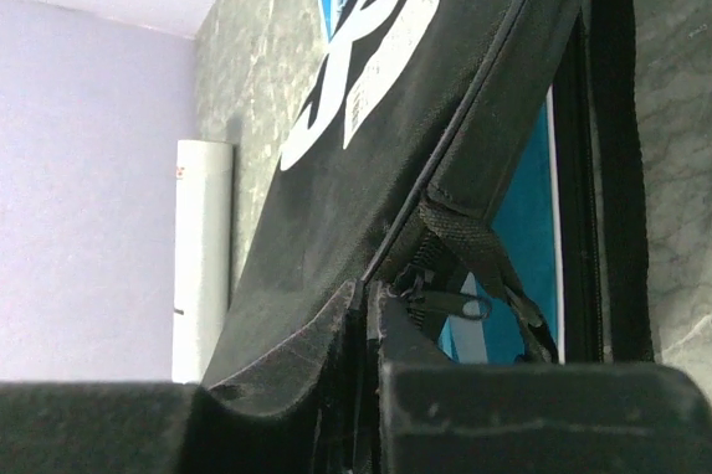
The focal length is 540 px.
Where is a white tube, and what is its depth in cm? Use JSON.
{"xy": [203, 156], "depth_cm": 63.3}
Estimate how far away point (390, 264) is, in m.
0.156
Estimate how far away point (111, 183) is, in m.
0.804
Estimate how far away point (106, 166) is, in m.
0.802
